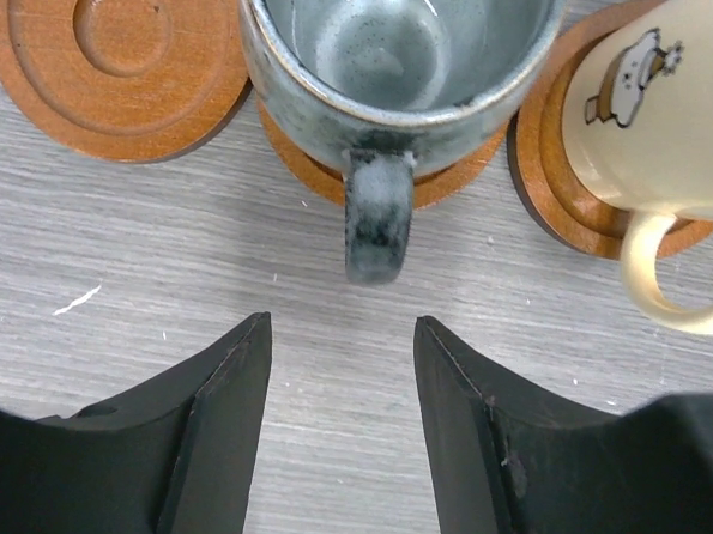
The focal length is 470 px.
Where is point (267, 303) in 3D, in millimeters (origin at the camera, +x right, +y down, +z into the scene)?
(-41, 17, 215)

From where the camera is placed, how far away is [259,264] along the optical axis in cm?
21.3

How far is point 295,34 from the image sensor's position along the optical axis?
6.88 inches

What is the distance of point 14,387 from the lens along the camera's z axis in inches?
8.41

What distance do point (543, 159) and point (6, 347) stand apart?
0.839 ft

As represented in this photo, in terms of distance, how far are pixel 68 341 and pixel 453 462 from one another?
19.3 centimetres

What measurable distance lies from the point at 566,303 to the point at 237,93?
0.17 m

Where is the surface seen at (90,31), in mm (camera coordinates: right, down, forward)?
(-111, -99, 194)

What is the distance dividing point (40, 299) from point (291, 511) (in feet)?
0.51

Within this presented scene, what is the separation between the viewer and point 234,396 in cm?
10.0

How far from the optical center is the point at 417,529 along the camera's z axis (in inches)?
9.10

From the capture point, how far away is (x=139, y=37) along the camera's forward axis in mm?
196

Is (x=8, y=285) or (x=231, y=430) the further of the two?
(x=8, y=285)

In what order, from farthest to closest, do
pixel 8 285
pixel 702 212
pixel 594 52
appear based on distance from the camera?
pixel 8 285, pixel 594 52, pixel 702 212

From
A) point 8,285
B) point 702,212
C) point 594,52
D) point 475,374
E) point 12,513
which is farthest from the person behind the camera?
point 8,285

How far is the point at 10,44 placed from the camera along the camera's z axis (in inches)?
7.39

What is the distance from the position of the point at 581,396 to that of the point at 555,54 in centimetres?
15.7

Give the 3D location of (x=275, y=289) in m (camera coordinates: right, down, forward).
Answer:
(-0.037, 0.010, 0.214)

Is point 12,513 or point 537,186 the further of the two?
point 537,186

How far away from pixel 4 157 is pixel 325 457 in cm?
19.9

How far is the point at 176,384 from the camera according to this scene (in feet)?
0.29

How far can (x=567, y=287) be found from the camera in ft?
0.72

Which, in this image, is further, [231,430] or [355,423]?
[355,423]
